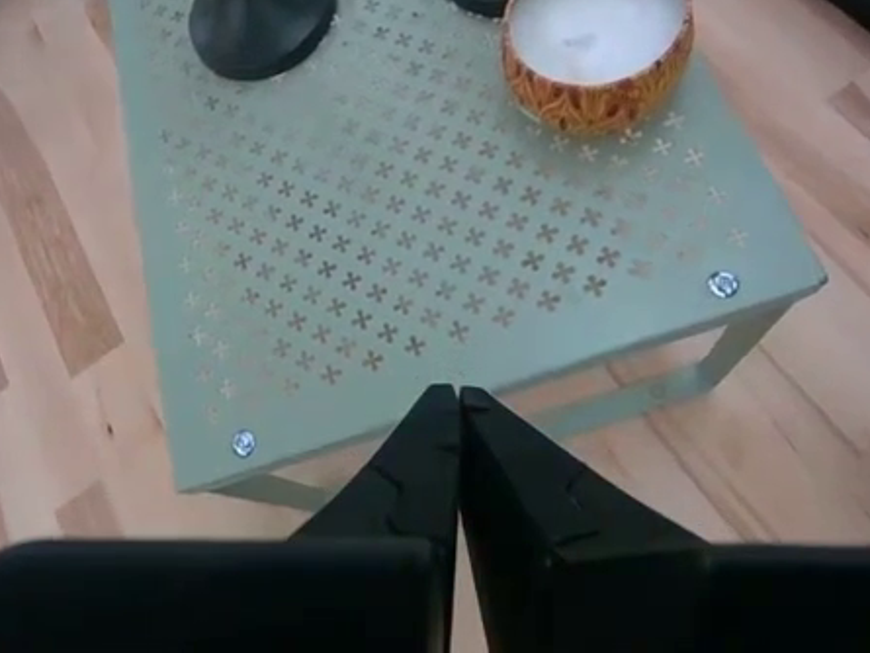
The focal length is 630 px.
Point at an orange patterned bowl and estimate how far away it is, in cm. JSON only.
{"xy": [599, 30], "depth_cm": 20.8}
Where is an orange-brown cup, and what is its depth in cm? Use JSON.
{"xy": [581, 108], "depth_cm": 20.4}
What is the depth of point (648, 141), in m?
0.222
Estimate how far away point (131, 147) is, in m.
0.279
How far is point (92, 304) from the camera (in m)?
0.449
